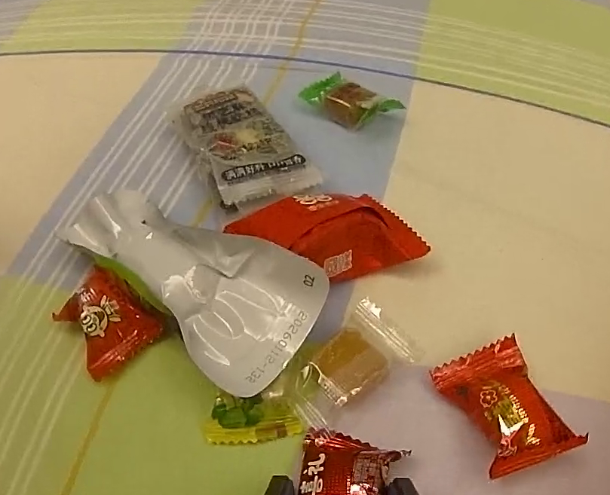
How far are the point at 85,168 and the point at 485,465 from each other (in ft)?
0.731

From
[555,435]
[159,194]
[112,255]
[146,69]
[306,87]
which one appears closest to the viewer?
[555,435]

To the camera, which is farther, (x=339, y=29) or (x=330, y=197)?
(x=339, y=29)

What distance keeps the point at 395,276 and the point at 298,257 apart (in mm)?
51

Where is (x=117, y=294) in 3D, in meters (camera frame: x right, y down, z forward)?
(-0.068, 0.015, 0.196)

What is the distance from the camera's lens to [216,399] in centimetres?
18.0

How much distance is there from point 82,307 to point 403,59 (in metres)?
0.223

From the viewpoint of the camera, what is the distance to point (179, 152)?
0.268 metres

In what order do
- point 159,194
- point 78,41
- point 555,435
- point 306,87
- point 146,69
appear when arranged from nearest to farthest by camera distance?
point 555,435 < point 159,194 < point 306,87 < point 146,69 < point 78,41

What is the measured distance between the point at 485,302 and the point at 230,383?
0.102m

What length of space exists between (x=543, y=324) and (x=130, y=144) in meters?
0.208

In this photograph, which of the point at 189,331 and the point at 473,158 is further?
the point at 473,158

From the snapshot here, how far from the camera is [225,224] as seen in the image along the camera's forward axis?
0.234 metres

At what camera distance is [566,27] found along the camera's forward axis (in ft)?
1.152

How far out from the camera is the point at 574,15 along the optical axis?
0.365 m

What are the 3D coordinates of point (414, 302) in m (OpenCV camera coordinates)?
(0.041, 0.020, 0.209)

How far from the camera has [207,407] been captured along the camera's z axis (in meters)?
0.184

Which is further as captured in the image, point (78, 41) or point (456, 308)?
point (78, 41)

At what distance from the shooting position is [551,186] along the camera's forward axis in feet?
0.814

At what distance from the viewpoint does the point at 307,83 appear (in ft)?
0.980

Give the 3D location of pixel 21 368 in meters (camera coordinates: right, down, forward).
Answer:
(-0.110, 0.042, 0.196)

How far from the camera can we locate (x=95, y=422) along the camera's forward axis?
18.1 cm

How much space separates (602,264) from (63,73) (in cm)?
32.0
